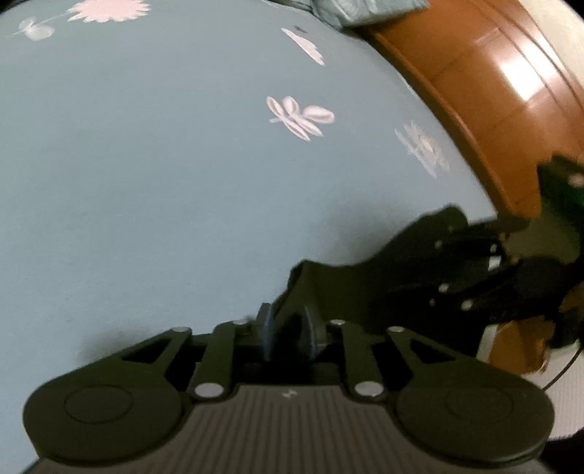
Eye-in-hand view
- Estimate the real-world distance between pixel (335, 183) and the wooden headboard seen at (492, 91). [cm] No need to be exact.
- Straight line: 81 centimeters.
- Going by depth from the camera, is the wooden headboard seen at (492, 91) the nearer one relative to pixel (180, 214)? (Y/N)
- N.
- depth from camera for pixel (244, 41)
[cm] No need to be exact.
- The depth is 37 centimeters.
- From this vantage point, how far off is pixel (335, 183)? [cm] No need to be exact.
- Approximately 33 centimeters.
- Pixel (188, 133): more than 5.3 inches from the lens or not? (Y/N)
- Y.
